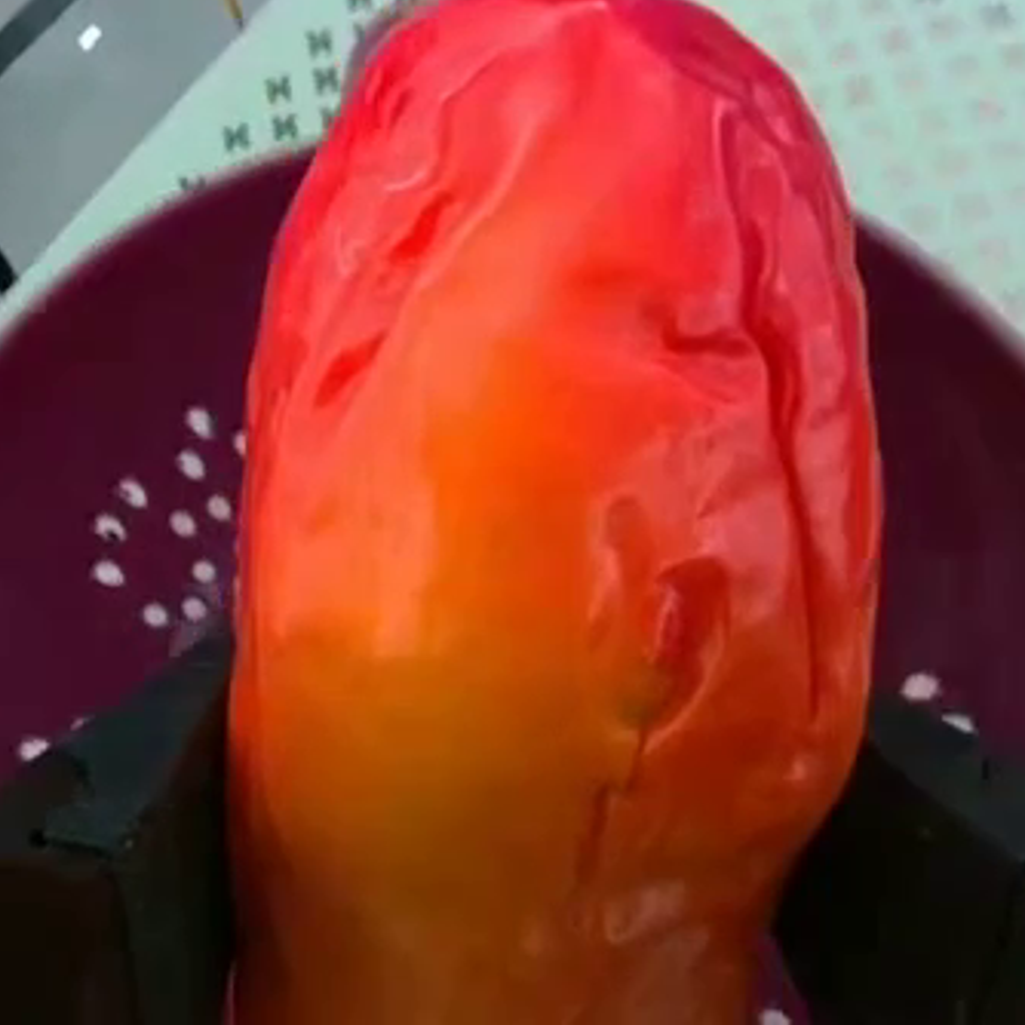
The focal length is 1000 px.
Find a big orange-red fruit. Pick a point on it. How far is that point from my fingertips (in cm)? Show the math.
Where the fingertips would meet: at (489, 656), depth ≈ 11.0 cm
Big orange-red fruit: at (560, 443), depth ≈ 6.8 cm
Forward = object depth - fingertip depth = 6.8 - 11.0 = -4.2 cm
Right of the fingertips ≈ 0.1 cm
Down from the fingertips ≈ -2.2 cm
Total distance = √(forward² + right² + down²) = √((-4.2)² + 0.1² + (-2.2)²) = 4.7 cm
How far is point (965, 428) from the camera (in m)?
0.127
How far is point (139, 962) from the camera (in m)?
0.065
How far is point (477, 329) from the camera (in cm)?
7.1
